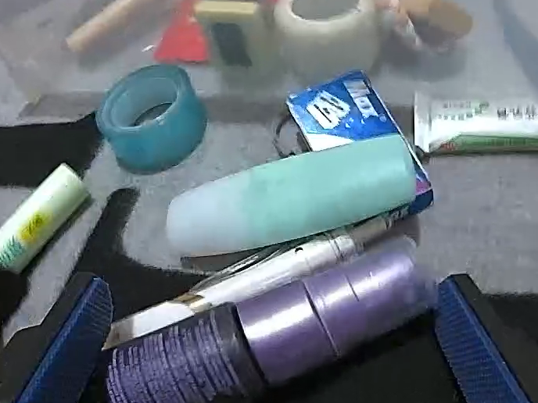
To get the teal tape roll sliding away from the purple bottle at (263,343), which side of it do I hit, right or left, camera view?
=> right
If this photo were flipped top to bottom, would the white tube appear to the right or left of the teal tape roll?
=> right
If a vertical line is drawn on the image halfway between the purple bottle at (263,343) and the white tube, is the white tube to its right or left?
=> right
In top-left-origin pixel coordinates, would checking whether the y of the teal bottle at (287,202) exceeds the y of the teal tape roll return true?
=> yes
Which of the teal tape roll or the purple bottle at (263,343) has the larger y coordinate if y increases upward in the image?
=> the teal tape roll
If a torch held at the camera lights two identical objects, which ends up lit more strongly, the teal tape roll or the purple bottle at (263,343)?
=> the purple bottle
